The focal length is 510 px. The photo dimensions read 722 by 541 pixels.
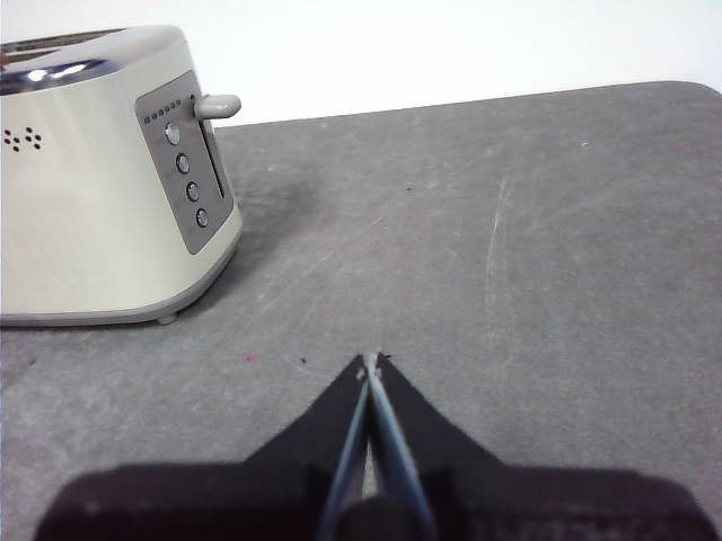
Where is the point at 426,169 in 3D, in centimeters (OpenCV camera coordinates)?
(6.1, -10.6, 54.4)

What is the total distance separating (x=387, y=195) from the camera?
50.3 centimetres

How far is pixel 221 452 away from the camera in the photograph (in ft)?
0.878

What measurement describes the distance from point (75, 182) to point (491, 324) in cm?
26.4

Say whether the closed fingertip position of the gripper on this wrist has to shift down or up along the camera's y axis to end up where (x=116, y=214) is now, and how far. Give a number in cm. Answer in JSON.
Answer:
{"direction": "up", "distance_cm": 6.3}

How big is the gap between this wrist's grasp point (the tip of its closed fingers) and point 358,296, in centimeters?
24.4

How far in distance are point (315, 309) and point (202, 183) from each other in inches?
4.85

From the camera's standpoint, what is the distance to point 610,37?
66.6 centimetres

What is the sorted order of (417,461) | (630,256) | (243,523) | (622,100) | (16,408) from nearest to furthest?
(243,523) → (417,461) → (16,408) → (630,256) → (622,100)

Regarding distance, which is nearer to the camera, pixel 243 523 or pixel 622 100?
pixel 243 523

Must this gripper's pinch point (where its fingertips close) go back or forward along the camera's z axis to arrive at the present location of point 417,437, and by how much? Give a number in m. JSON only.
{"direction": "back", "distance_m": 0.036}

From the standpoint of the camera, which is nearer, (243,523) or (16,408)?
(243,523)

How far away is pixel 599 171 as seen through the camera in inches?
18.94

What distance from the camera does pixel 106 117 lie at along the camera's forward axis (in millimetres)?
290

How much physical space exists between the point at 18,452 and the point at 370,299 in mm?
227

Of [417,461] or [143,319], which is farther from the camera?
[143,319]

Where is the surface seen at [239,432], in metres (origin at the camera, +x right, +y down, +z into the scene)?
(-0.071, 0.089, 0.277)

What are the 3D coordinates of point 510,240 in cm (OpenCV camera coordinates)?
(11.1, -2.2, 40.2)

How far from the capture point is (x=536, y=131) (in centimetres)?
59.4

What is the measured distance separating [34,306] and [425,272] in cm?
27.8

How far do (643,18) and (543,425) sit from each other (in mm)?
619

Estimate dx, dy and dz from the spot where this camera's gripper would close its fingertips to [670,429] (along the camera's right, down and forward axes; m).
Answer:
(0.141, 0.047, 0.119)

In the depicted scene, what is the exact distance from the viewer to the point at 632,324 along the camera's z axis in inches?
12.00

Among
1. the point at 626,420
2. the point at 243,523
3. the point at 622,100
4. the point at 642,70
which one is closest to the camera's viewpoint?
the point at 243,523

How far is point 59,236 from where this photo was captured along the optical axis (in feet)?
1.043

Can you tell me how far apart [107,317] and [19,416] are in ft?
0.257

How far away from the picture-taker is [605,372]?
0.907ft
